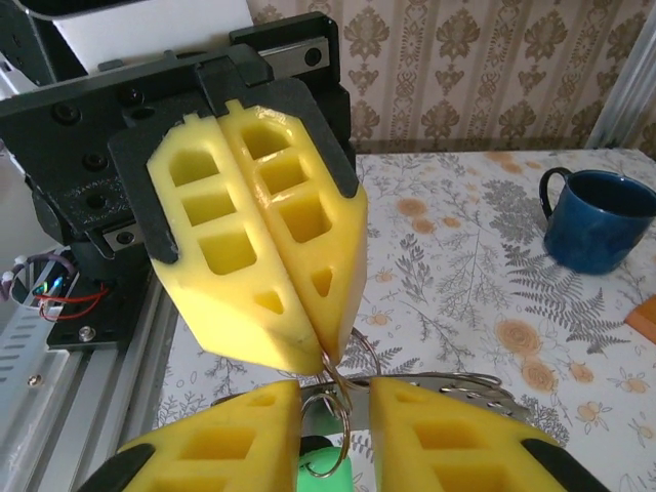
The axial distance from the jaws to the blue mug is 28.9 cm.
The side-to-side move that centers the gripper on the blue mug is 26.7 cm right.
